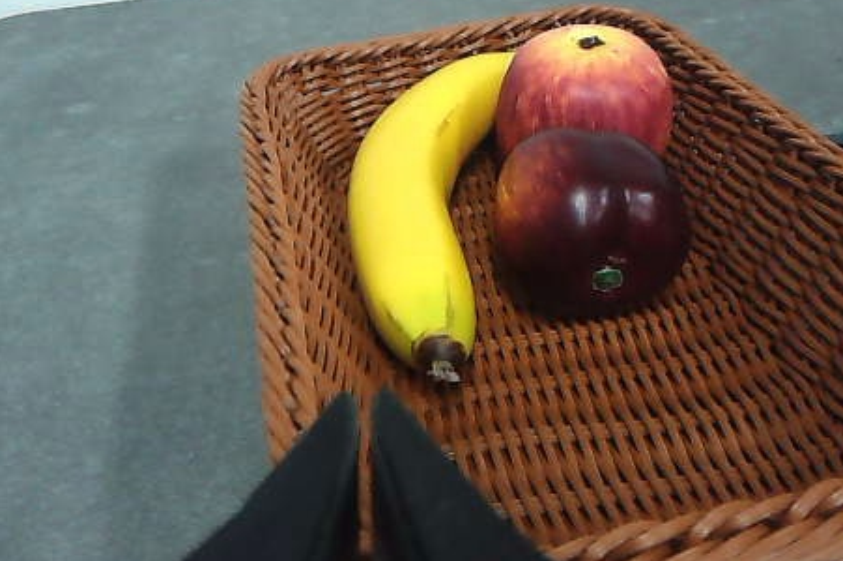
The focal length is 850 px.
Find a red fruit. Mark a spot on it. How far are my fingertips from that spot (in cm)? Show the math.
Where the fingertips would meet: pixel (372, 416), depth ≈ 12.3 cm
Red fruit: pixel (585, 86), depth ≈ 31.5 cm
Forward = object depth - fingertip depth = 31.5 - 12.3 = 19.2 cm
Right of the fingertips ≈ 8.1 cm
Down from the fingertips ≈ -7.6 cm
Straight-line distance = √(forward² + right² + down²) = √(19.2² + 8.1² + (-7.6)²) = 22.2 cm
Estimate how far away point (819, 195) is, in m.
0.274
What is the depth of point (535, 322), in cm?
30.2
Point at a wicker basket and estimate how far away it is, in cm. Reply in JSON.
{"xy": [316, 326], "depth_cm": 24.2}
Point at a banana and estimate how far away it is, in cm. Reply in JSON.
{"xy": [408, 214], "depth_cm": 29.1}
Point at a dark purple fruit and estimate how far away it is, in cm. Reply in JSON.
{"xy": [593, 217], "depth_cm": 27.0}
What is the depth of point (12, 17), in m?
0.690
